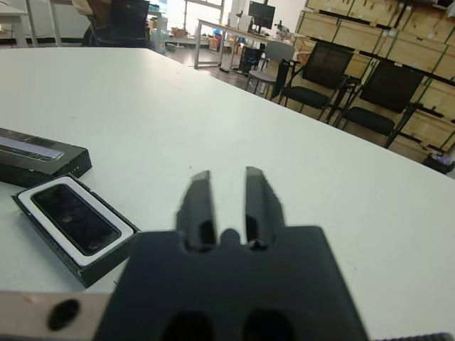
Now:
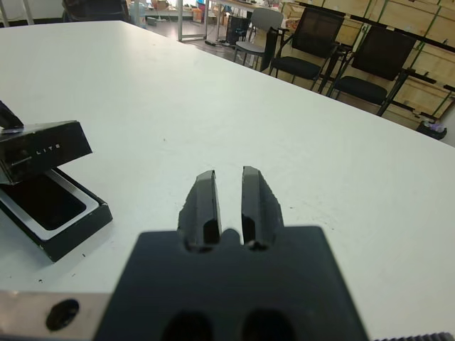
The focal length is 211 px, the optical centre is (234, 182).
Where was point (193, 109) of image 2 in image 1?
[214, 136]
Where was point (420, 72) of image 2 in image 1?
[428, 106]
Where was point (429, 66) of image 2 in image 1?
[437, 101]
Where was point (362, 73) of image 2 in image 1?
[370, 105]
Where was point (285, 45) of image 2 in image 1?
[296, 76]
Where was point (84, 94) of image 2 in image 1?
[115, 117]
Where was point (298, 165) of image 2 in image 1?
[317, 198]
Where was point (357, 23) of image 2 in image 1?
[366, 58]
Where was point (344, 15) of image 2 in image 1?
[353, 50]
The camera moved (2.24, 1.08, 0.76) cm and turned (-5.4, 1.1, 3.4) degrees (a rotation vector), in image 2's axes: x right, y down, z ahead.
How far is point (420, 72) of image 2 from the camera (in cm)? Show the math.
In image 1: (428, 106)
Lens distortion: small
Corrected for the turn = (428, 106) rotated by (5.4, -1.1, -3.4) degrees = (423, 72)
Disparity in x = 423 - 420 = 3 px, too small to triangulate
Depth ≈ 191.9 cm
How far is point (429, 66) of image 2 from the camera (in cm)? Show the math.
In image 1: (437, 101)
Lens distortion: too large to triangulate
Depth ≈ 186.1 cm
